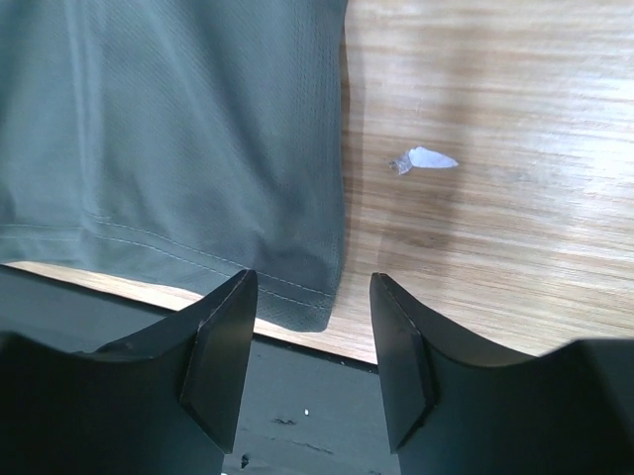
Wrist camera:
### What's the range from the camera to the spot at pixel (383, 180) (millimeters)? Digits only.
142

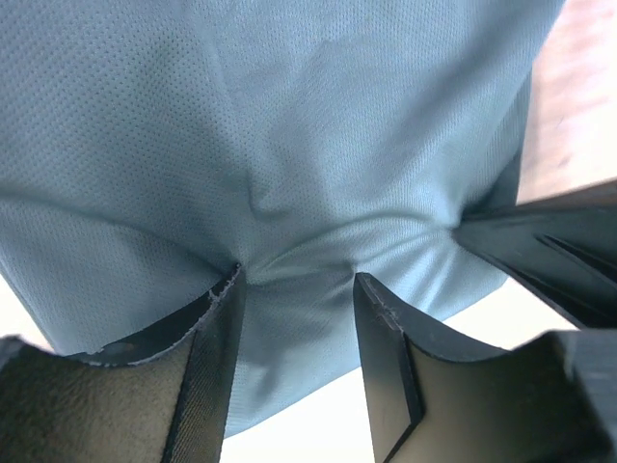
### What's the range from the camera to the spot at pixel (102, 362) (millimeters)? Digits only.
63

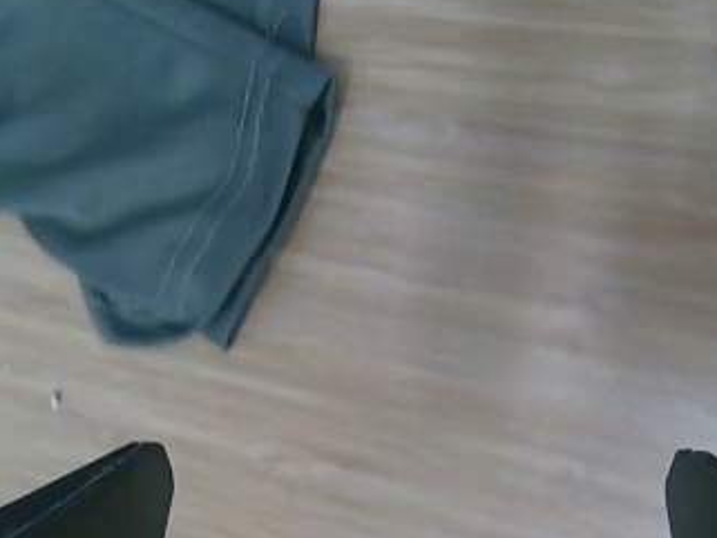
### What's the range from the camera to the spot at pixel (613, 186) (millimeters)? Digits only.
208

